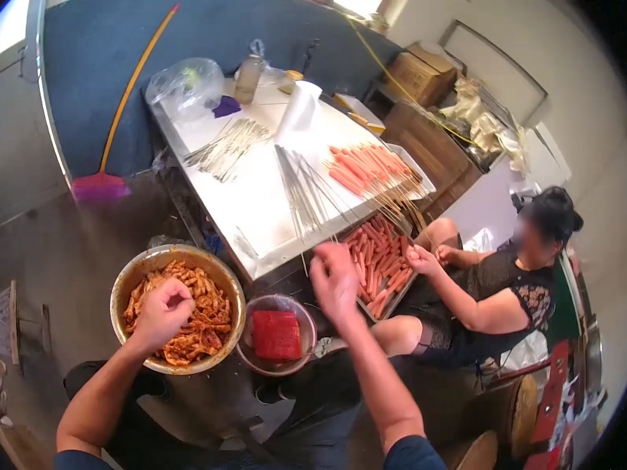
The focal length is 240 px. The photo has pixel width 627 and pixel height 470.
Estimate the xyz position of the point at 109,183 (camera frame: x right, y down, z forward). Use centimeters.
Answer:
(-86.8, -23.5, 74.1)

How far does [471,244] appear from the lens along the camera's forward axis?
3.930ft

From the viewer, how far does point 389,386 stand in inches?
13.02

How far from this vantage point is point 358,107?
1377 millimetres

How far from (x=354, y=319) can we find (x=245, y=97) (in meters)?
0.764

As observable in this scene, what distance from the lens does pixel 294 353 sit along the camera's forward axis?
656 millimetres

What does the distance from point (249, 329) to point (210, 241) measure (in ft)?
1.089

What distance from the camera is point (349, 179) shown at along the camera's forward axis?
2.249ft

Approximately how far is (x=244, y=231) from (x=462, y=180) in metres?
1.335

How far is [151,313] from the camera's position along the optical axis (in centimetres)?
26.5

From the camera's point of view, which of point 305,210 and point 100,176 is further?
point 100,176

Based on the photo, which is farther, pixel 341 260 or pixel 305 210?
pixel 305 210

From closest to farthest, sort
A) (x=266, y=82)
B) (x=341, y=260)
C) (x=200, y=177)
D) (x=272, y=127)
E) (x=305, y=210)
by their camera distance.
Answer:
(x=341, y=260) < (x=200, y=177) < (x=305, y=210) < (x=272, y=127) < (x=266, y=82)

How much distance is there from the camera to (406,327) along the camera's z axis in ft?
1.925

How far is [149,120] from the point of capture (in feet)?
2.431

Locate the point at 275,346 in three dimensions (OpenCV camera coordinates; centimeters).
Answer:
(-9.9, 31.1, 61.3)

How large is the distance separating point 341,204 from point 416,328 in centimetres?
39.6

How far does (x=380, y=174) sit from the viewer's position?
75.4cm

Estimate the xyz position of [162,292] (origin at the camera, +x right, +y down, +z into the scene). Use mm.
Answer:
(-213, 81, 286)

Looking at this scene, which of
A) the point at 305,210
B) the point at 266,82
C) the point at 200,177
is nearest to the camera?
the point at 200,177

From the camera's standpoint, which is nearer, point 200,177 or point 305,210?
point 200,177

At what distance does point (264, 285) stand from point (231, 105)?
1.947ft

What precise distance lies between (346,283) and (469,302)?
0.467 metres
